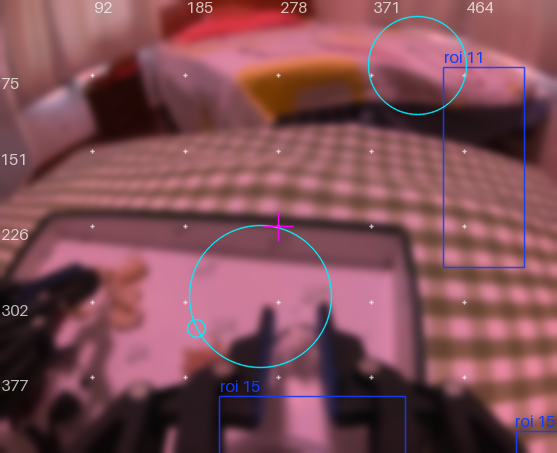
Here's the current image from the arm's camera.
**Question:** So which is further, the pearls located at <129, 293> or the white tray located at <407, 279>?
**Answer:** The pearls.

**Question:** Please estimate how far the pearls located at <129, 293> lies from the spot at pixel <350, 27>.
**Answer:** 185.4 cm.

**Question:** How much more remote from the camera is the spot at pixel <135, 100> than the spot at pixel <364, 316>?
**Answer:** 155.5 cm.

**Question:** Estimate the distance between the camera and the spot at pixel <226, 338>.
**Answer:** 15.0 cm.

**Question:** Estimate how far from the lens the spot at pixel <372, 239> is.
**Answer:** 16.2 cm.

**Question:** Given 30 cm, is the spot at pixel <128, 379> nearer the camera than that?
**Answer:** Yes.

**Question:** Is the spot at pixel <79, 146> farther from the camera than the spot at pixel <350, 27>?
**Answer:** Yes.

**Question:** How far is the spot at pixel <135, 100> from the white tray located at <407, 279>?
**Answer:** 216.3 cm.

